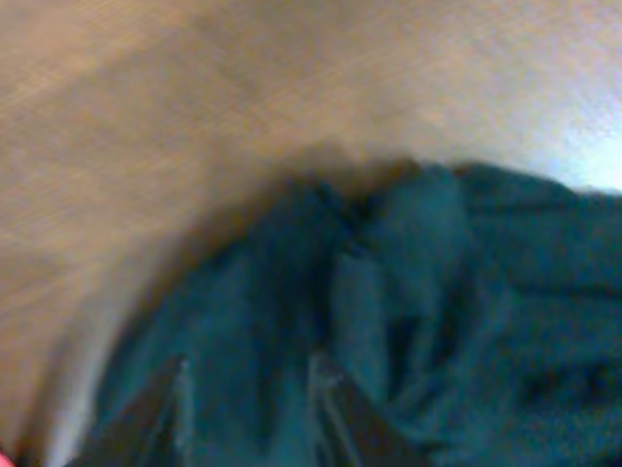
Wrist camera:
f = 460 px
Query: Find the left/right offset of the fabric near (x=495, y=291) relative to the tips of the gripper.
a: left: 4.4 inches
b: right: 4.4 inches
Result: b
Query: What's the forward offset of the fabric near (x=495, y=291) from the fingertips along the tool axis?
a: 6.2 inches
b: 14.2 inches
c: 9.4 inches
d: 4.1 inches
Result: d
